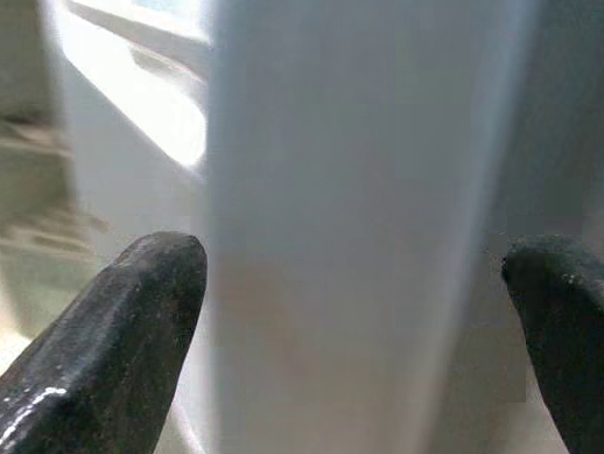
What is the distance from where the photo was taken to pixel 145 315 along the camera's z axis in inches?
2.77

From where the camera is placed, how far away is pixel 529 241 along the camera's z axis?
0.092 m

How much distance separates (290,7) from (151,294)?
2.76 inches

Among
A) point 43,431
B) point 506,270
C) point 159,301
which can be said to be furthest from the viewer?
point 506,270

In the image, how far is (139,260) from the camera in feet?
0.258

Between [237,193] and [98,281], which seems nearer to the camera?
[98,281]

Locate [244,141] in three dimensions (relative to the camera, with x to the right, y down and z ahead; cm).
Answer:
(-1.4, -2.1, 11.9)

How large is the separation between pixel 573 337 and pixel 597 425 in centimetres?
1.3

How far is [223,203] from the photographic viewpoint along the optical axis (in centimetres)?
12.6

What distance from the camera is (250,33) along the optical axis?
109mm

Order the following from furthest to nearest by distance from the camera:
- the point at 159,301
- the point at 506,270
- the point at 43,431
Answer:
the point at 506,270 > the point at 159,301 > the point at 43,431

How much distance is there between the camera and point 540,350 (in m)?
0.086

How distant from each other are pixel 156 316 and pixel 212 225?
56mm

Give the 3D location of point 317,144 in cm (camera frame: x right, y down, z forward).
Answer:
(0.4, -2.0, 11.5)

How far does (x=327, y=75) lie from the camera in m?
0.108

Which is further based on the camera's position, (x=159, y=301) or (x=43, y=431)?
(x=159, y=301)

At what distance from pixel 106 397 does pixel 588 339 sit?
0.234ft

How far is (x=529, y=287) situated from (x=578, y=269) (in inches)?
0.55

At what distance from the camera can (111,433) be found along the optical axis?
6.3 centimetres

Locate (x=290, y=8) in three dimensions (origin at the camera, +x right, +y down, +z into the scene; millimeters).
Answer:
(-2, -48, 104)

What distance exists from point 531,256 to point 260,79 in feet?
0.236

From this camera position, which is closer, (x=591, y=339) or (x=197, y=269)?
(x=591, y=339)

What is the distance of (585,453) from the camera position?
7.2 cm
